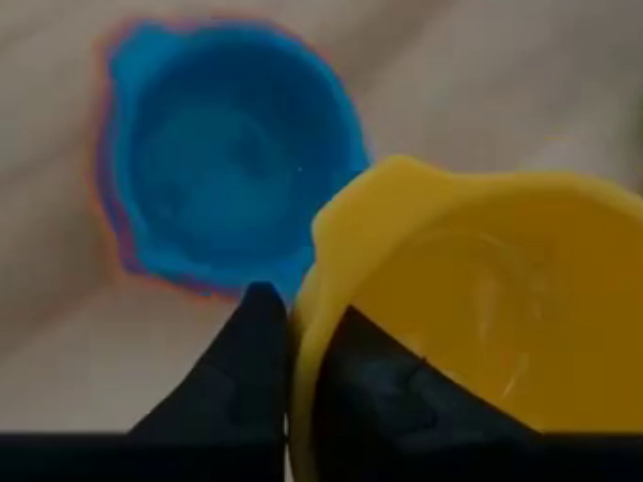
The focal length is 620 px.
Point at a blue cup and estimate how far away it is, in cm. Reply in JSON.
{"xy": [234, 154], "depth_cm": 20.1}
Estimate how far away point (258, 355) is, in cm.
7.6
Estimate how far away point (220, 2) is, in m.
0.235
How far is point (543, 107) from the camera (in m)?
0.274
